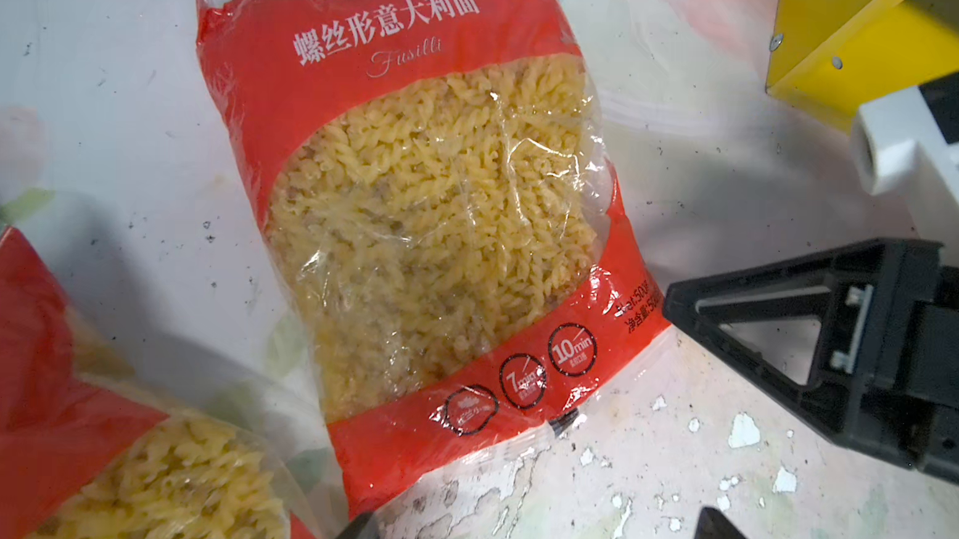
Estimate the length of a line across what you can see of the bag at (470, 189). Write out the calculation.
Actual size ≈ 13.7 cm
Opposite edges: (273, 256), (601, 145)
Apparent size = √((601 − 273)² + (256 − 145)²) = 346 px
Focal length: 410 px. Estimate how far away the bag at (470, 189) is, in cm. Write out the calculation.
Depth = focal length × actual size ÷ apparent size = 410 × 13.7 ÷ 346 = 16.2 cm
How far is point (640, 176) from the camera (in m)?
0.250
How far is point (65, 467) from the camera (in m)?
0.125
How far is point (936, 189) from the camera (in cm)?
15.8
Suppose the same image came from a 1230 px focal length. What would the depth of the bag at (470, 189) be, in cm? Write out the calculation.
Depth = focal length × actual size ÷ apparent size = 1230 × 13.7 ÷ 346 = 48.7 cm
